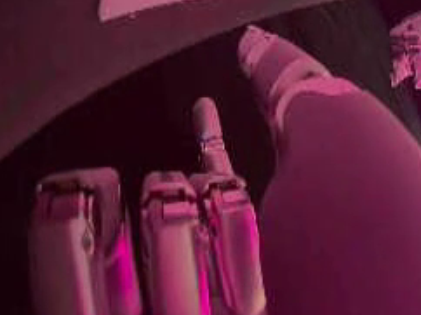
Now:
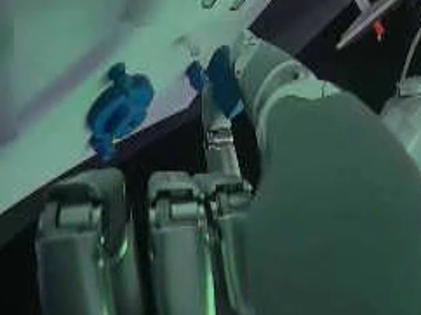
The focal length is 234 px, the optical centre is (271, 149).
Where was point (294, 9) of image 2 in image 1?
out of view
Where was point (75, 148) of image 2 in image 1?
out of view
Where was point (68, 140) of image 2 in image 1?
out of view
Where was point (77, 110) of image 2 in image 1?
out of view
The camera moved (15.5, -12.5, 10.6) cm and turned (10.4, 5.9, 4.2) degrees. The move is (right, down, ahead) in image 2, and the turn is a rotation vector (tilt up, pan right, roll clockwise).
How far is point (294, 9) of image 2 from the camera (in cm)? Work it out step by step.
In image 1: out of view, so can't triangulate
Estimated depth ≈ 32.5 cm
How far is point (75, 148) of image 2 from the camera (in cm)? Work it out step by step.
In image 1: out of view, so can't triangulate
Estimated depth ≈ 17.1 cm
